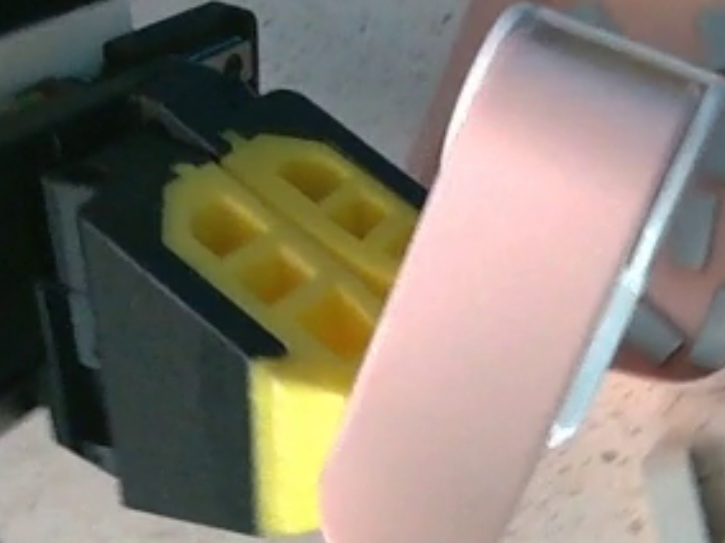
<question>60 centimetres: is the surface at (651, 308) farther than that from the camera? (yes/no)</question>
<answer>no</answer>
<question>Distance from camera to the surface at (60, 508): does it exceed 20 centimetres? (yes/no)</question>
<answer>yes</answer>
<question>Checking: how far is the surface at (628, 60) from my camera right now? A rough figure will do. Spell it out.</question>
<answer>eleven centimetres</answer>
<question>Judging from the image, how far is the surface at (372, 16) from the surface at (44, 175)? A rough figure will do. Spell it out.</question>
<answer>thirty-one centimetres</answer>
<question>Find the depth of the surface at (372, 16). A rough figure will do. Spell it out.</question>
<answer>forty-four centimetres</answer>
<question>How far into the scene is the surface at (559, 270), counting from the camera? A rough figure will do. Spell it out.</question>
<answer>ten centimetres</answer>
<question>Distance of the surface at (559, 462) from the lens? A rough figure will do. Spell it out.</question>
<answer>thirty-four centimetres</answer>
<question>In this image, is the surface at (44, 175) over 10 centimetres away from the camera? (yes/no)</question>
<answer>yes</answer>
